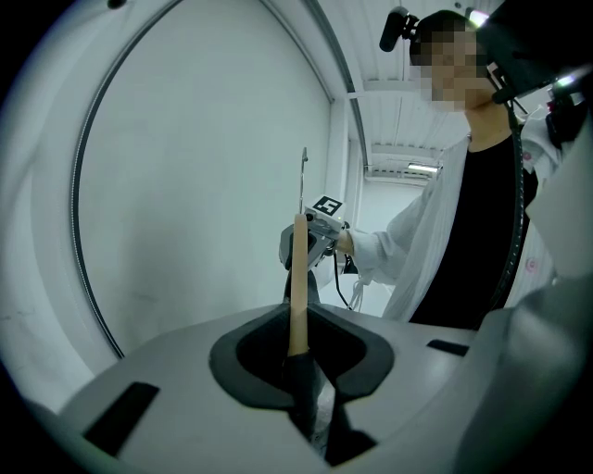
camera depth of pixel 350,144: 213 cm
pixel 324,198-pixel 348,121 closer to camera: Pixel 324,198
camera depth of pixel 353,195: 223 cm
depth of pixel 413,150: 217 cm
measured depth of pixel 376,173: 395 cm
